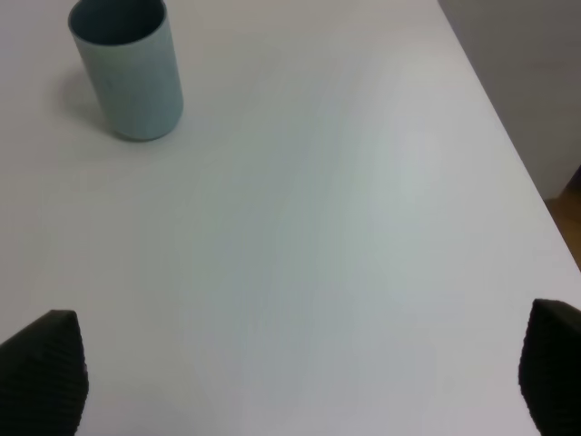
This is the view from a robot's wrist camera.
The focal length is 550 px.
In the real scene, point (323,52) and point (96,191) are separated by 10.6in, point to point.
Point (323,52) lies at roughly 22.2in from the camera.
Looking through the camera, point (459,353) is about 14.5in away.
